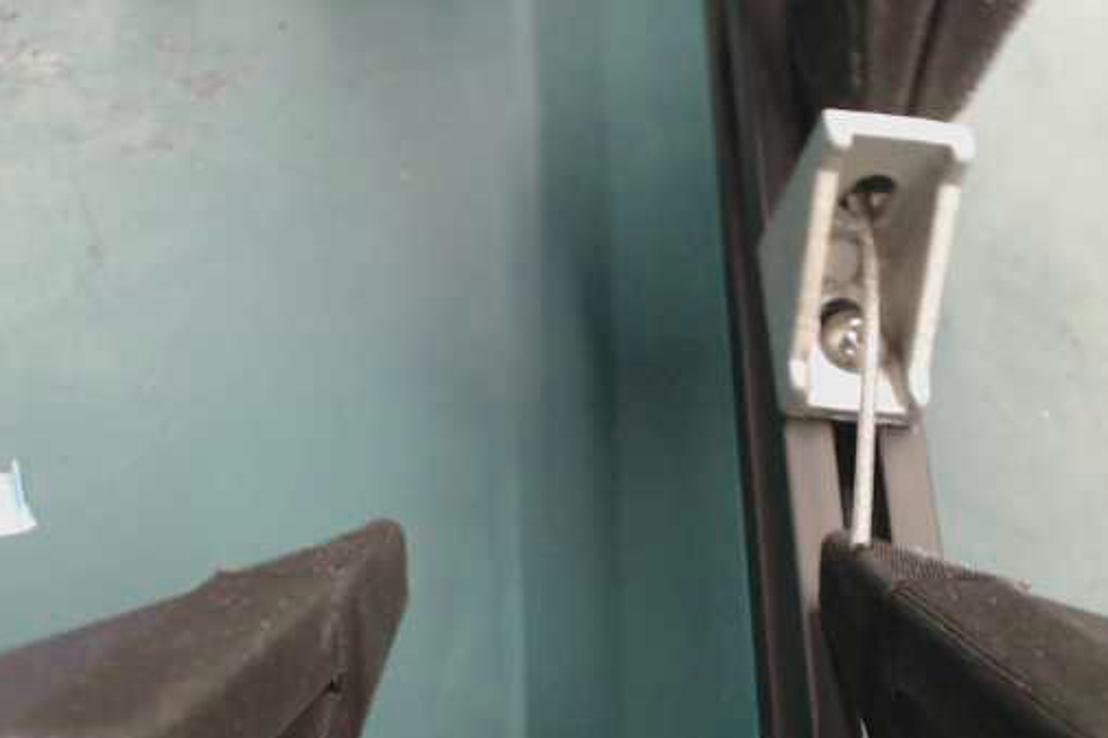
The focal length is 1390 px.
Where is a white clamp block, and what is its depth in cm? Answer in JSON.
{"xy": [809, 250], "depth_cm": 17.7}
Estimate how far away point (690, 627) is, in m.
0.203
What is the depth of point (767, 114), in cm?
20.7
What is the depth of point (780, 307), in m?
0.184
